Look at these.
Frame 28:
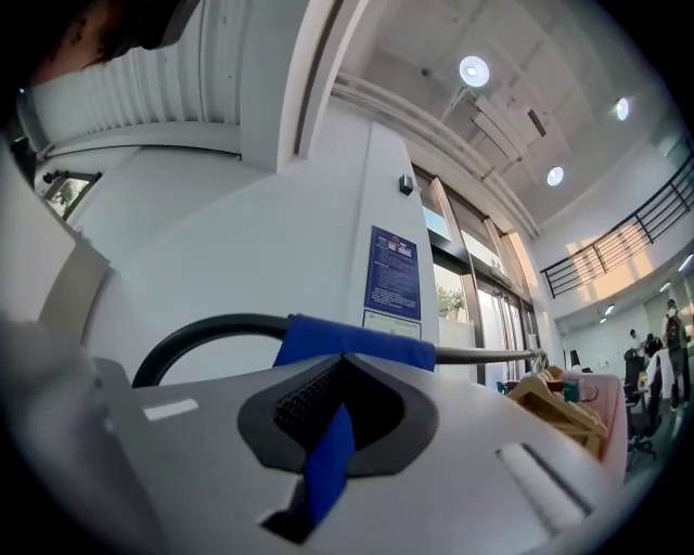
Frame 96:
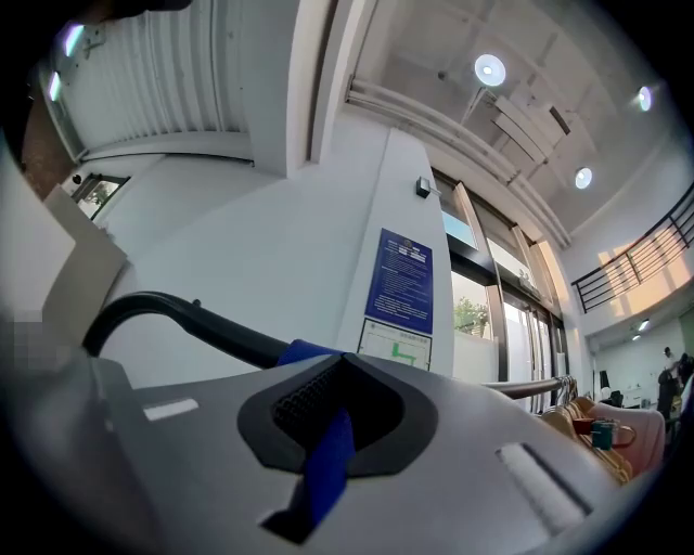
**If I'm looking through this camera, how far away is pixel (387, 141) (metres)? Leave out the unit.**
1.477

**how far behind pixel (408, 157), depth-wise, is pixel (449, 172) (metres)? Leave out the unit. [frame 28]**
0.849

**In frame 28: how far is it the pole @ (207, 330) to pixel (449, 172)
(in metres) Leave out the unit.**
3.614

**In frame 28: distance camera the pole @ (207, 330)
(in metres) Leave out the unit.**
0.118

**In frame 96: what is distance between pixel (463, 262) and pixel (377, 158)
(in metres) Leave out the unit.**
1.170

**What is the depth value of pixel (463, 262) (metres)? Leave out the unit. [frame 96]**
1.272

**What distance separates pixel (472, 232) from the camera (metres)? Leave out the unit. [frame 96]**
1.741

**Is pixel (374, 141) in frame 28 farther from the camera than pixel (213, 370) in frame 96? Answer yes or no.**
Yes

